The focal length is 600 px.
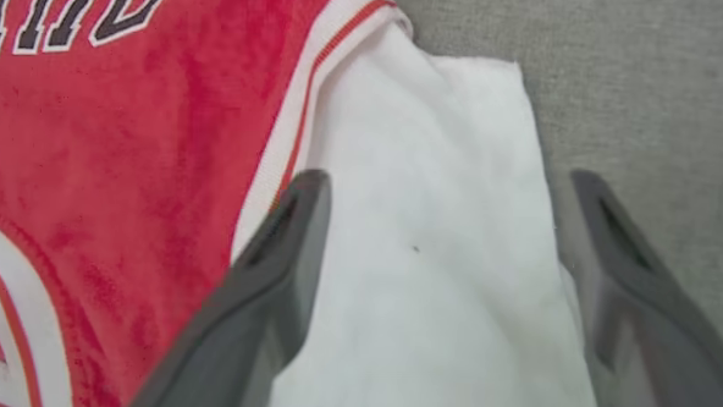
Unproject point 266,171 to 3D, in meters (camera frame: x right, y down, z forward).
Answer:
(-0.029, -0.010, 0.190)

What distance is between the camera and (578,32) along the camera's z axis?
171 mm

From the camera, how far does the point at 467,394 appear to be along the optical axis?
16.9cm

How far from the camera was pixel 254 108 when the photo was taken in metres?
0.20

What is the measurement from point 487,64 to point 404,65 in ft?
0.08

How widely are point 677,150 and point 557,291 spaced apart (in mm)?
53

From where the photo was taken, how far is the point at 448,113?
0.571 ft

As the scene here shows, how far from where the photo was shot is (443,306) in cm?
17.1

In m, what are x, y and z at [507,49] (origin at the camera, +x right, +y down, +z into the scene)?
(0.045, -0.047, 0.177)

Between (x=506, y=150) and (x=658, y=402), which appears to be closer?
(x=658, y=402)

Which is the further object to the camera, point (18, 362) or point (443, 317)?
point (18, 362)

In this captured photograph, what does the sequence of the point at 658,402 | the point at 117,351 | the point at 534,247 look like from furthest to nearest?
1. the point at 117,351
2. the point at 534,247
3. the point at 658,402

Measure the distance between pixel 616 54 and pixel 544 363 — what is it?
92 millimetres

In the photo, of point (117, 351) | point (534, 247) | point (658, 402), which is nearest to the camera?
point (658, 402)

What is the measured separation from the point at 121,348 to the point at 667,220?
173 mm

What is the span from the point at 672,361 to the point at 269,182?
0.454 ft

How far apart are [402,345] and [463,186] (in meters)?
0.05

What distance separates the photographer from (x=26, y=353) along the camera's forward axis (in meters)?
0.21

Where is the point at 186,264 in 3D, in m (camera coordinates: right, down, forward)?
(-0.055, 0.019, 0.200)

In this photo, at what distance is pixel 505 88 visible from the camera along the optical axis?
17.1 cm

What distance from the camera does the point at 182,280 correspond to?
19.9 centimetres

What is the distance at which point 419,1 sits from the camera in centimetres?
18.6

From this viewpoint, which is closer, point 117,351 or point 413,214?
point 413,214
